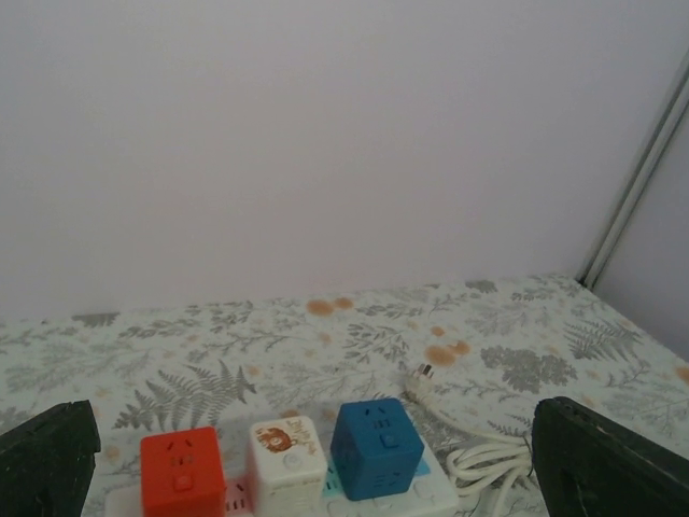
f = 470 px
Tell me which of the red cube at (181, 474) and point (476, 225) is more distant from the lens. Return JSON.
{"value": "point (476, 225)"}
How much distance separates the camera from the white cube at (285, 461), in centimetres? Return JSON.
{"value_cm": 36.1}
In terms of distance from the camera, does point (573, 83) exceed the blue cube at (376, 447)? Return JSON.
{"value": true}
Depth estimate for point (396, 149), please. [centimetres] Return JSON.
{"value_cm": 63.2}
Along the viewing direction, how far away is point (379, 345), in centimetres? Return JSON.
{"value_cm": 64.0}
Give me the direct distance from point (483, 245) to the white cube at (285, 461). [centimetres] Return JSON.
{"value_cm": 54.4}
